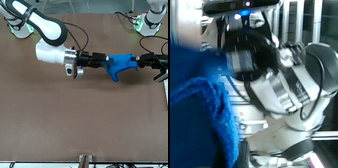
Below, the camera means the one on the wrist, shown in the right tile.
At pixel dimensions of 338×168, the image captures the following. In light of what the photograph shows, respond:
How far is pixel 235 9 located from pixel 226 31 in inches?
1.14

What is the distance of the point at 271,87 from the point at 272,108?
0.045m

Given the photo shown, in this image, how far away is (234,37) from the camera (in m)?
0.306

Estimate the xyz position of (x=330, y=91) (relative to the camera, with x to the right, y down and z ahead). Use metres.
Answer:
(0.149, 0.014, 0.530)

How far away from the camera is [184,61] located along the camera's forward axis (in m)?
0.174

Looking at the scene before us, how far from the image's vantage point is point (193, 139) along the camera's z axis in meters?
0.160

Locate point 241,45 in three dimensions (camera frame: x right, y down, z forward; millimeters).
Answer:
(-14, -44, 308)

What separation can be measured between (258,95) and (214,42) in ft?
0.506

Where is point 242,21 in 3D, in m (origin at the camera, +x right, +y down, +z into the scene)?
(-0.014, -0.073, 0.310)

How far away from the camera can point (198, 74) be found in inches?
6.70

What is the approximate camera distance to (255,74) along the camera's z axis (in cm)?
30.7

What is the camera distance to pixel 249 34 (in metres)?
0.309

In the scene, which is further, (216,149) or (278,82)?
(278,82)

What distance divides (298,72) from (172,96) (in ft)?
1.160

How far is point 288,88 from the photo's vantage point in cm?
45.8

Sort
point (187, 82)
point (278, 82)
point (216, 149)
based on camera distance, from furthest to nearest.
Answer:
1. point (278, 82)
2. point (216, 149)
3. point (187, 82)

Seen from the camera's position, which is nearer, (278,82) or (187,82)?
(187,82)

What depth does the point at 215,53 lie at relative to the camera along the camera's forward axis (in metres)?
0.182

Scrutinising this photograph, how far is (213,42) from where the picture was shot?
30.8cm

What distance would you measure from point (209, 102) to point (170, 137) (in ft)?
0.172

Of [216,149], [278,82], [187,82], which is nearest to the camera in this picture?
[187,82]

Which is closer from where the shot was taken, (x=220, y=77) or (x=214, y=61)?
(x=220, y=77)

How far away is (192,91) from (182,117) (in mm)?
37
